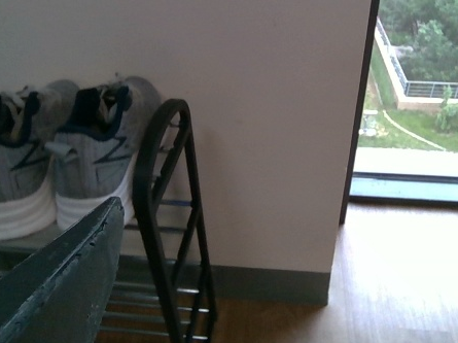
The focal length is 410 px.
Prompt: Seen through the front of a slide of this image, which side holds the laced shoe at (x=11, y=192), right or left? Answer in JSON.
Response: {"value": "left"}

Prompt: In which direction, right or left, would the laced shoe travel across the frame if it were taken away from the middle? Answer in JSON.
Response: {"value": "left"}

